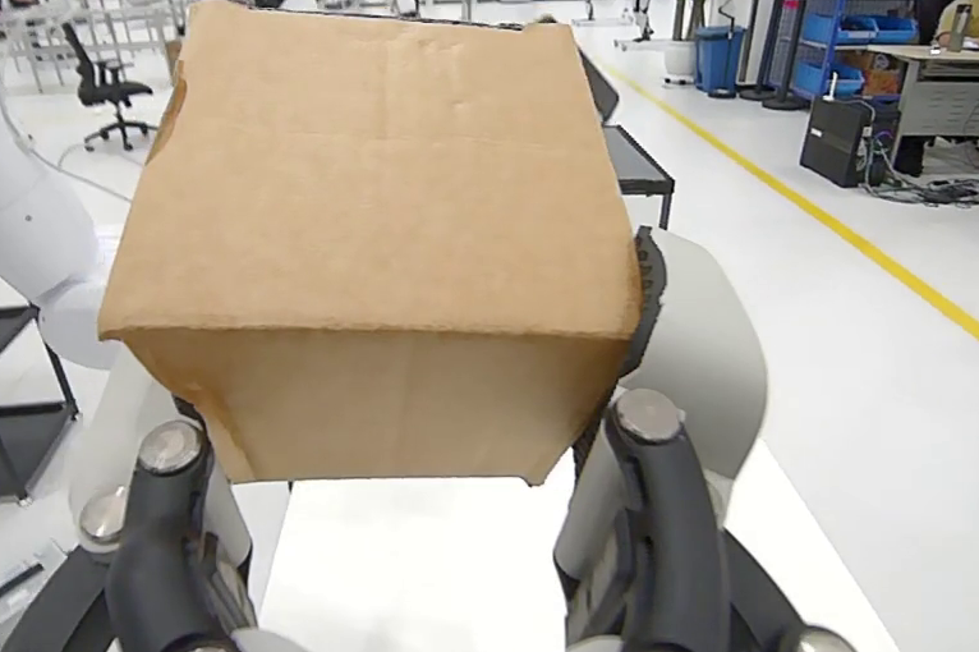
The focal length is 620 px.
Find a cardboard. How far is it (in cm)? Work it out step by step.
Pixel: (377, 261)
Endpoints: (124, 233), (636, 270)
Size in the image = √((636 - 124)² + (270 - 233)²) = 513 px
True size ≈ 7.8 cm
Distance = focal length · true size / size in the image = 620 · 7.8 / 513 = 9.4 cm
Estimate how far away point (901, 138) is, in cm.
331.6
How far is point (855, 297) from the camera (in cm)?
234.6
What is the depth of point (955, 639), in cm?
115.9
